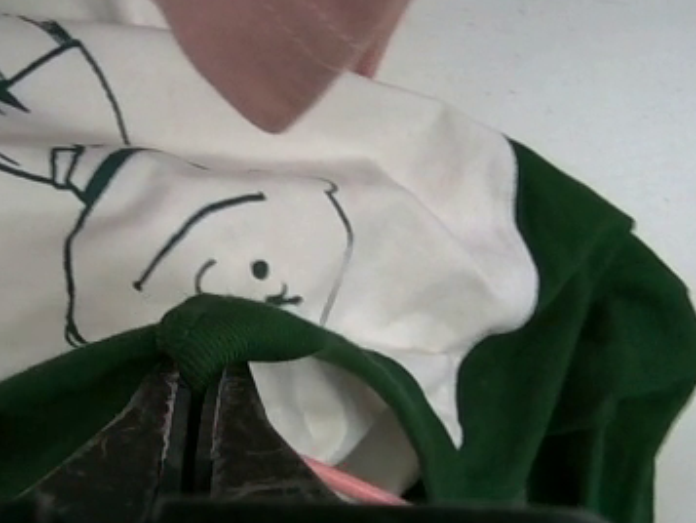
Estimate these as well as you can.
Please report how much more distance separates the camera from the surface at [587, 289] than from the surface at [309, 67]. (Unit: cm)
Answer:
20 cm.
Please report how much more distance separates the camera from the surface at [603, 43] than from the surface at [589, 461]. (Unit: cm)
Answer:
7 cm.
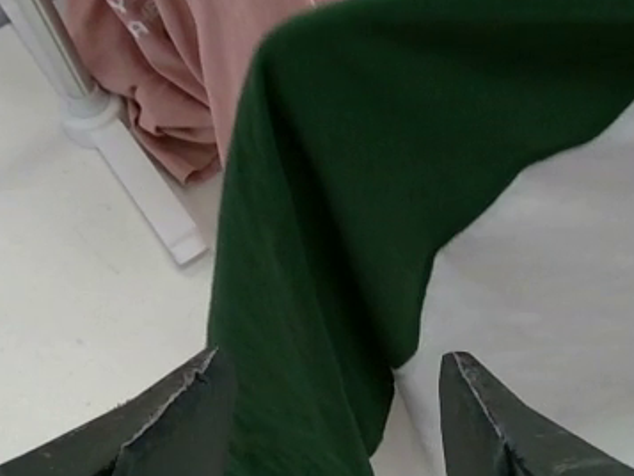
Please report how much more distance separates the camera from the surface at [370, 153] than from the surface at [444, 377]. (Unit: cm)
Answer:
6 cm.
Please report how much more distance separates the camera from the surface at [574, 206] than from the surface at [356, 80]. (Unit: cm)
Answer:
6 cm.
